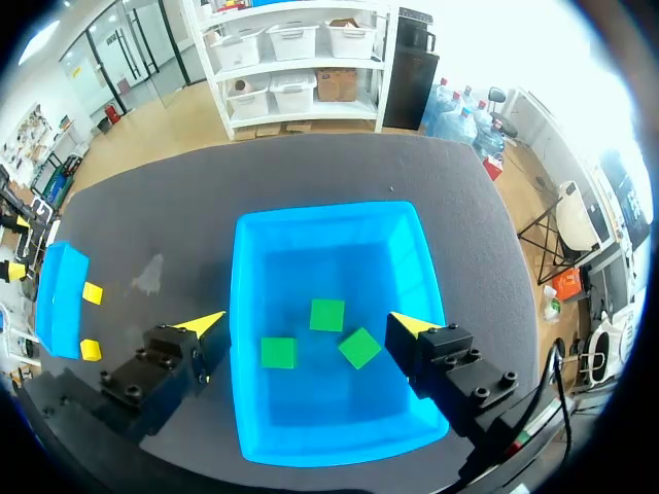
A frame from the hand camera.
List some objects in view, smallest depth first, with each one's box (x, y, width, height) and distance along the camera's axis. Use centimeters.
1. yellow block: [390, 312, 51, 26], 8.6 cm
2. green square block: [339, 327, 43, 42], 17.3 cm
3. green square block: [261, 338, 36, 31], 18.6 cm
4. green square block: [310, 299, 35, 33], 18.8 cm
5. blue plastic bin: [230, 202, 219, 265], 24.2 cm
6. white metal shelf: [215, 47, 170, 35], 93.3 cm
7. clear plastic water bottle: [437, 107, 41, 38], 94.7 cm
8. white storage bin: [270, 71, 47, 42], 113.5 cm
9. white storage bin: [227, 75, 43, 45], 120.1 cm
10. cardboard box: [317, 68, 40, 34], 121.4 cm
11. white metal shelf: [231, 93, 146, 36], 131.1 cm

